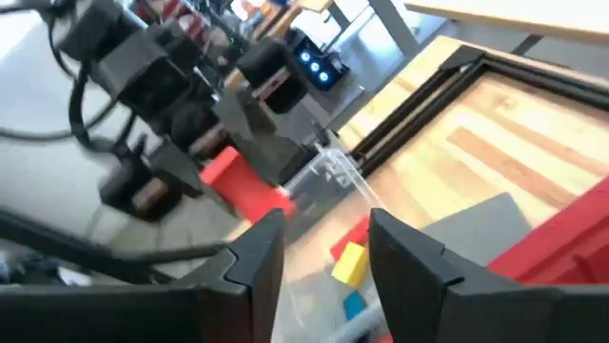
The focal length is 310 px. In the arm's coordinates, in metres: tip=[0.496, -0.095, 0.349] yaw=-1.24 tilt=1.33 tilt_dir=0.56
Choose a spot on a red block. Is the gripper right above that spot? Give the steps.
Red block: at (229, 175)
Spot straight below the gripper: below the picture
Gap right in the picture ≈ -0.085 m
Gap up in the picture ≈ 0.096 m
Picture right, in the arm's axes = (cos(yaw), sin(yaw)) = (cos(-1.24), sin(-1.24)) = (0.325, -0.946)
Picture up, in the arm's axes = (-sin(yaw), cos(yaw)) = (0.946, 0.325)
Move = gap right * picture right + gap up * picture up = -0.085 * (0.325, -0.946) + 0.096 * (0.946, 0.325) = (0.063, 0.112) m
New position = tip + move = (0.496, -0.095) + (0.063, 0.112) = (0.559, 0.017) m
Distance to move = sqrt(0.063^2 + 0.112^2) = 0.129 m
Lined up (within 0.02 m)? 0.129 >= 0.02, so no
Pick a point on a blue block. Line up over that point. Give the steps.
Blue block: at (354, 304)
Spot straight below the gripper: below the picture
Gap right in the picture ≈ -0.194 m
Gap up in the picture ≈ 0.162 m
Picture right, in the arm's axes = (cos(yaw), sin(yaw)) = (cos(-1.24), sin(-1.24)) = (0.325, -0.946)
Picture up, in the arm's axes = (-sin(yaw), cos(yaw)) = (0.946, 0.325)
Move = gap right * picture right + gap up * picture up = -0.194 * (0.325, -0.946) + 0.162 * (0.946, 0.325) = (0.090, 0.236) m
New position = tip + move = (0.496, -0.095) + (0.090, 0.236) = (0.586, 0.141) m
Distance to move = sqrt(0.090^2 + 0.236^2) = 0.253 m
Lined up before moving (within 0.02 m)? 0.253 >= 0.02, so no
